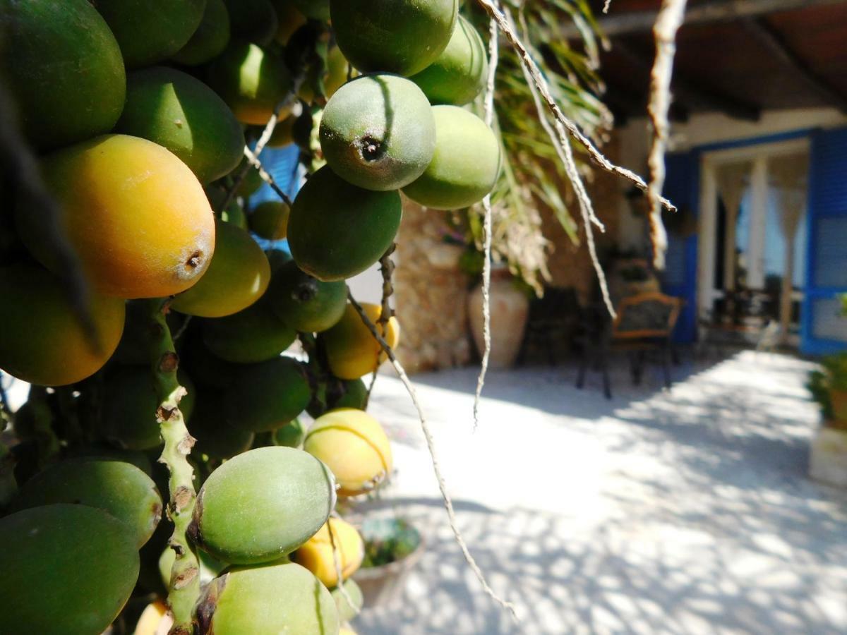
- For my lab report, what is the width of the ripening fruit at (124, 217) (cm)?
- I'd put it at 4.9 centimeters.
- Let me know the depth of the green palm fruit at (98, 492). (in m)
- Its depth is about 0.294 meters.
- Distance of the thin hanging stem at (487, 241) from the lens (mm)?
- I'd estimate 309 millimeters.
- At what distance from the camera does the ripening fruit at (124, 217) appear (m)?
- I'd say 0.284 meters.
